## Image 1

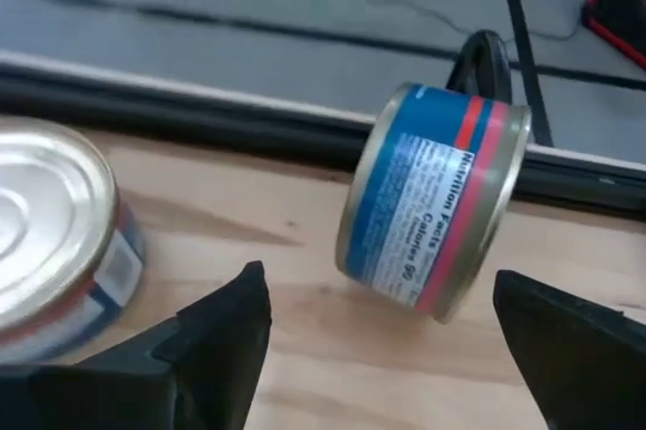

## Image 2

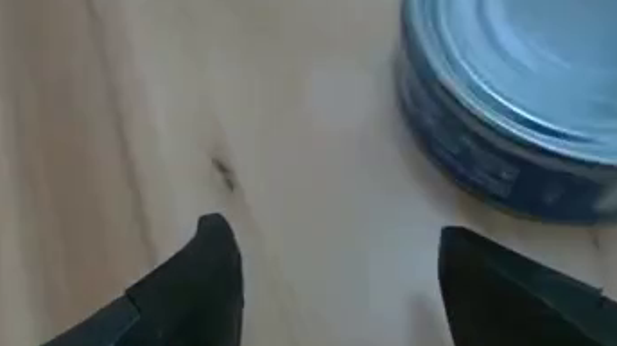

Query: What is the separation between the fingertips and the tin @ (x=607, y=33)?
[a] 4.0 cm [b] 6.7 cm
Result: b
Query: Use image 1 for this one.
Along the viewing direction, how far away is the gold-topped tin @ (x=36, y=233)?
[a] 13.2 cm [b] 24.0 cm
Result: a
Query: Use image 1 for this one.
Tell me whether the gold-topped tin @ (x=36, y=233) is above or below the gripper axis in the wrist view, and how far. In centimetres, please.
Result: up by 0.4 cm
